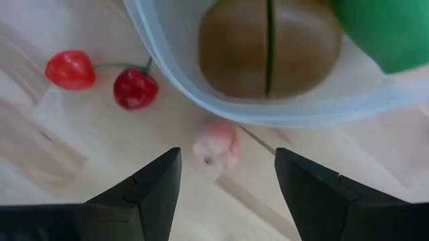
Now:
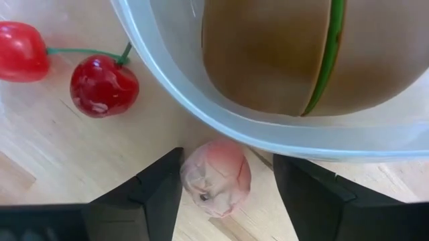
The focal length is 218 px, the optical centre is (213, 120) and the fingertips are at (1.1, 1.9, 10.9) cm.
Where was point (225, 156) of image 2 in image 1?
[221, 132]
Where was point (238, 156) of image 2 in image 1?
[231, 132]
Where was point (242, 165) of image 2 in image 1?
[234, 138]
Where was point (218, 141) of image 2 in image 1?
[216, 123]
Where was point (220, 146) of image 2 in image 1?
[217, 126]
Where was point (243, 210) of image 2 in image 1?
[236, 168]
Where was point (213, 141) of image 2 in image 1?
[212, 123]
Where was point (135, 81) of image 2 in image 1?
[155, 84]
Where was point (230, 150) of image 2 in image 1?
[225, 128]
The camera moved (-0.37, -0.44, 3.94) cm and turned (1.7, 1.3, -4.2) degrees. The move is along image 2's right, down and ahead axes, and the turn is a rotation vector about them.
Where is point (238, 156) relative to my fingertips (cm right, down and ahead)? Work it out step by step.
In image 1: (231, 132)
Lens distortion: small, but the parallax is too slight for a reliable depth
Estimated depth: about 9.1 cm
Right of the camera = (x - centre x) * depth / focal length = (238 - 213) * 9.1 / 218 = 1.0 cm
Down from the camera = (y - centre y) * depth / focal length = (156 - 120) * 9.1 / 218 = 1.5 cm
From the fingertips = (right, down, depth) - fingertips = (1.0, 1.5, 9.1) - (1.1, 1.9, 10.9) = (-0.1, -0.4, -1.8) cm
If I closed now, would that point be between the fingertips? yes
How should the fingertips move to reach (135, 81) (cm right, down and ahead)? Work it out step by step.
In image 1: (155, 84)
Lens distortion: small
Without the rotation = (155, 84) rotated by (-1.7, -1.3, 4.2) degrees = (153, 86)
Shift in x = 153 - 135 = 18 px
Pixels from centre = 153 - 213 = -60 px
Depth = (focal length * move right - pixels from centre * move ahead) / shift = (218 * (-0.37) - (-60) * 3.94) / 18 = (-80.66 - (-236.4)) / 18 = 155.74 / 18 = 8.7 cm
Right of the camera = (x - centre x) * depth / focal length = (135 - 213) * 8.7 / 218 = -3.1 cm
Down from the camera = (y - centre y) * depth / focal length = (81 - 120) * 8.7 / 218 = -1.6 cm
From the fingertips = (right, down, depth) - fingertips = (-3.1, -1.6, 8.7) - (1.1, 1.9, 10.9) = (-4.2, -3.5, -2.2) cm
If I closed now, would that point be between the fingertips? no
